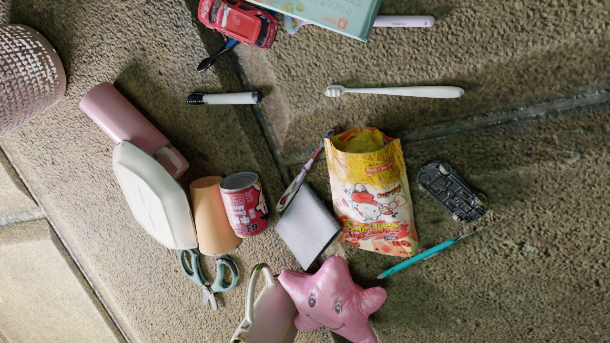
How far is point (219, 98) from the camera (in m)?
0.66
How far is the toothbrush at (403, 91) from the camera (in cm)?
56.8
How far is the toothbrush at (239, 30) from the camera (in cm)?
61.6
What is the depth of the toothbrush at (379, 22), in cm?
54.1
